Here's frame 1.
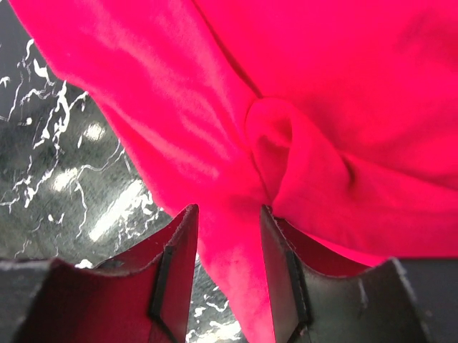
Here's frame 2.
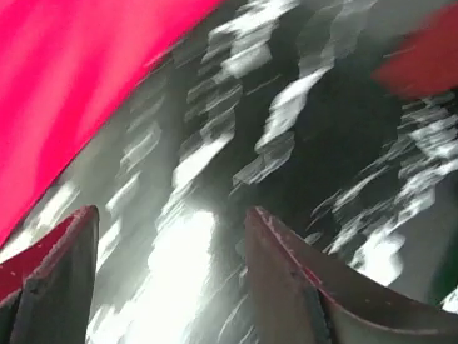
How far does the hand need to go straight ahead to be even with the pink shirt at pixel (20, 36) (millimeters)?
173 millimeters
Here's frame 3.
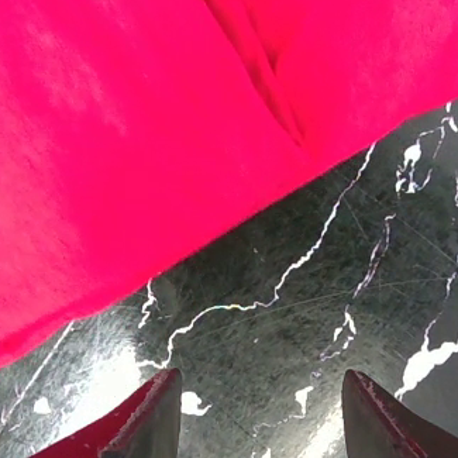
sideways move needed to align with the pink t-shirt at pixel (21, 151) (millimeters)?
left by 76 millimeters
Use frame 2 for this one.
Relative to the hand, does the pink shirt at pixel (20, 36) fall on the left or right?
left
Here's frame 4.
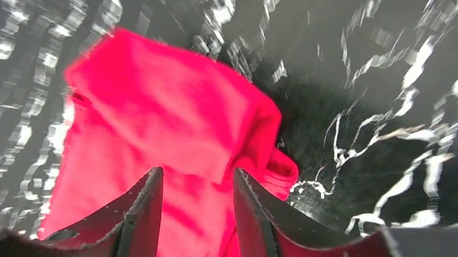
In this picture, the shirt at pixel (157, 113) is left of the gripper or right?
left
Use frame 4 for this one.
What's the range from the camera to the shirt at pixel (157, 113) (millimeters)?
277 millimeters
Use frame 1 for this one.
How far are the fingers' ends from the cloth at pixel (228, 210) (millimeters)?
17 millimeters
